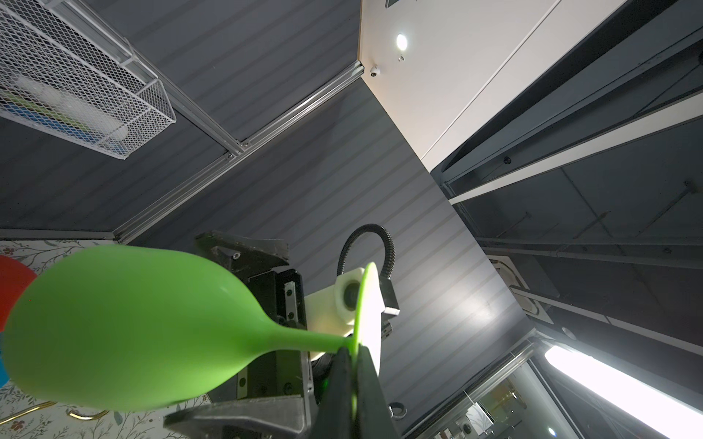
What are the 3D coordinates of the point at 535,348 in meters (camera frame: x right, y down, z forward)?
(0.571, 0.373, 0.766)

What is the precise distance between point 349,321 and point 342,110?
78.8 cm

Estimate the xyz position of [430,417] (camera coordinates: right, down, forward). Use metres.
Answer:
(0.245, 0.575, 0.764)

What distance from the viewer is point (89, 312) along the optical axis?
0.339ft

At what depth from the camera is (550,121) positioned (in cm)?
217.1

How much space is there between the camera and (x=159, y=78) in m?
0.449

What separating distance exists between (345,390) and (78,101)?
1.645ft

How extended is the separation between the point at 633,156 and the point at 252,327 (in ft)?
10.000

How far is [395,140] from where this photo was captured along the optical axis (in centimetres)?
83.8

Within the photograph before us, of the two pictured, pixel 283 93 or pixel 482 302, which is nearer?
pixel 283 93

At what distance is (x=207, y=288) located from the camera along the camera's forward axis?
12.3 cm

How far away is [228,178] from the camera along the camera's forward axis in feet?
2.714

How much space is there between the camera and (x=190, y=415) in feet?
0.407

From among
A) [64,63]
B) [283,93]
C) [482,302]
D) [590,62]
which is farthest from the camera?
[590,62]

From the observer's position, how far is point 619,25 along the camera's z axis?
148.3 centimetres

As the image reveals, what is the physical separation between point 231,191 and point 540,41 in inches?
76.03

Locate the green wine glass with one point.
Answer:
[125, 326]

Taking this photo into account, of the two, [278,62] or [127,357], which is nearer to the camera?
[127,357]
